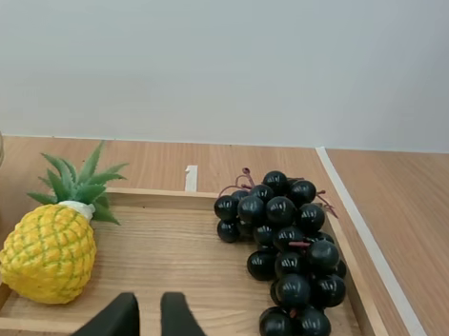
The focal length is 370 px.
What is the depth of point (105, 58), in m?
0.424
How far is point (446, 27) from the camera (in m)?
0.393
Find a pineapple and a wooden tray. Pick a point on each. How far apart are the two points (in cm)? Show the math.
Pineapple: pixel (48, 256), depth ≈ 22.4 cm
Wooden tray: pixel (166, 247), depth ≈ 30.8 cm
Offset in the image plane ≈ 6.6 cm
Depth offset = 30.8 - 22.4 = 8.4 cm
Distance = √(offset in the image plane² + depth offset²) = √(6.6² + 8.4²) = 10.7 cm
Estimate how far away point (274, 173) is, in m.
0.309
